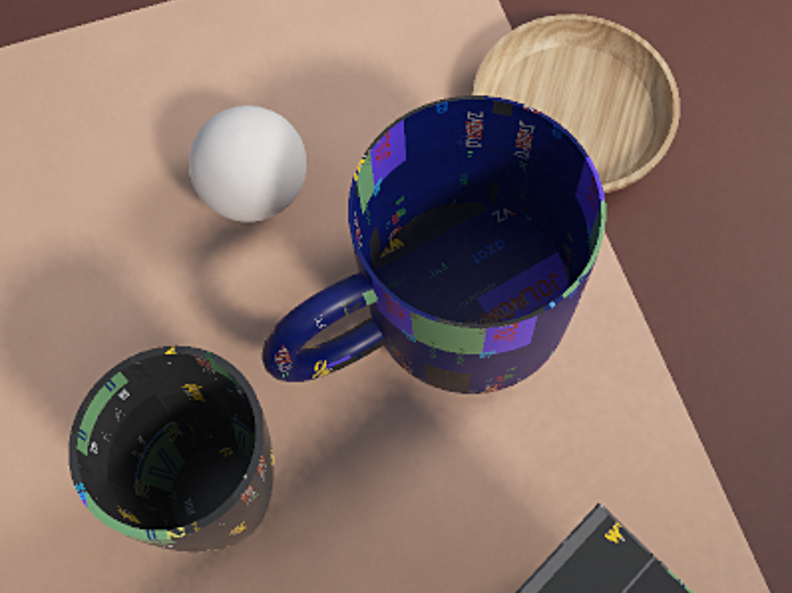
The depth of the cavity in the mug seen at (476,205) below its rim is 6.6 cm.
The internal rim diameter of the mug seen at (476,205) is 7.1 cm.
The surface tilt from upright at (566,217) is 2 degrees.
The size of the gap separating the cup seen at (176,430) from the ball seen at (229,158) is 6.9 cm.
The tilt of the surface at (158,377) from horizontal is 87 degrees.
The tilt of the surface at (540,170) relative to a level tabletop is 88 degrees.
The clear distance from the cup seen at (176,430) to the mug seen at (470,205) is 1.2 cm.
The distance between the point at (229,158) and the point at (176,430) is 8.8 cm.
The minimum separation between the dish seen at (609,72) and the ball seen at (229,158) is 6.2 cm.
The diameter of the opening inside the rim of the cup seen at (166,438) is 4.5 cm.
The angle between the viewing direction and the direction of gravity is 21 degrees.
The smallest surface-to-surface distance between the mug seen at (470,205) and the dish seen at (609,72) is 0.9 cm.
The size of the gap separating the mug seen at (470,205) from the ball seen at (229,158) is 3.1 cm.
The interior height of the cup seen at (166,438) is 7.0 cm.
